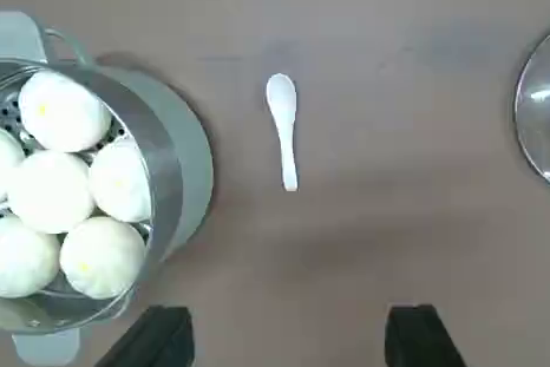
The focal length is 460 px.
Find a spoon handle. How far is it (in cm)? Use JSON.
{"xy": [286, 131], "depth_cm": 57.2}
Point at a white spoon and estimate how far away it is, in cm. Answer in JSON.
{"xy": [280, 87], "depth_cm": 56.4}
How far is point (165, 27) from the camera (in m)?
0.56
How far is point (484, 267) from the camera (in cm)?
60.4
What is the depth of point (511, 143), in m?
0.58
